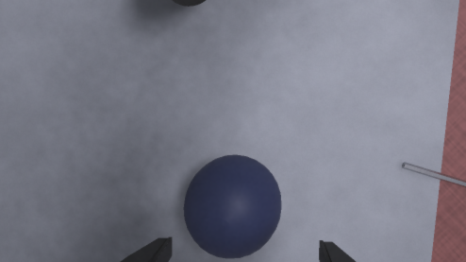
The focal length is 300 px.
Please say distance from gripper finger tip until the driver bit. 0.175m in a straight line.
Is the ball right of the gripper or left of it? Left!
Vertical offset of the ball w.r.t. gripper axis, end-effector frame. Estimate: 0.004m up.
